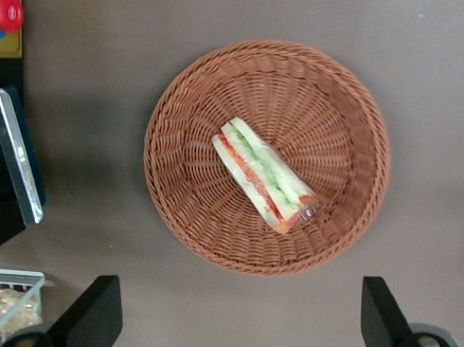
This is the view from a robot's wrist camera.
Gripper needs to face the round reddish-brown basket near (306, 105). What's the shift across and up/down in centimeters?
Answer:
It needs 5.3 cm right and 5.0 cm up.
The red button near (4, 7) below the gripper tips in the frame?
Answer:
No.
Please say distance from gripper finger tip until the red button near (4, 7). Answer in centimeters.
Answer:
The gap is 44.0 cm.
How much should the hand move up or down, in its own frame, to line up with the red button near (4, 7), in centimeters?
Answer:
Move the gripper 15.7 cm up.
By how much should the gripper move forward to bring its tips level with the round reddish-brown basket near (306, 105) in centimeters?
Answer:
About 35.8 cm, forward only.
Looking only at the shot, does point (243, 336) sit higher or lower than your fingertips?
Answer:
Point (243, 336) is lower in the shot.
